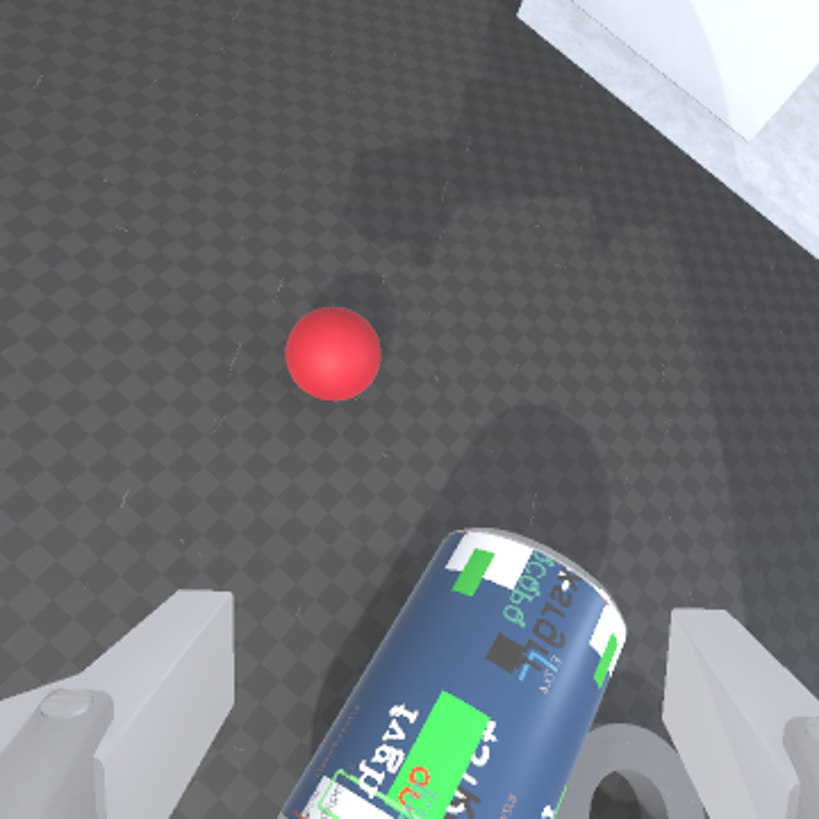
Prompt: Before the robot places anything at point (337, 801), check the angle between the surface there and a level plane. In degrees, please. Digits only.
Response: 50

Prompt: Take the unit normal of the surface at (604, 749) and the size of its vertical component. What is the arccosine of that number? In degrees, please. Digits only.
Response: 0

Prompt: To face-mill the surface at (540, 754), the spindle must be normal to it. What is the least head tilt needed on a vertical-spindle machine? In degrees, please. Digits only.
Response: 24

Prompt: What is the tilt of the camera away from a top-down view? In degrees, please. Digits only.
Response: 29

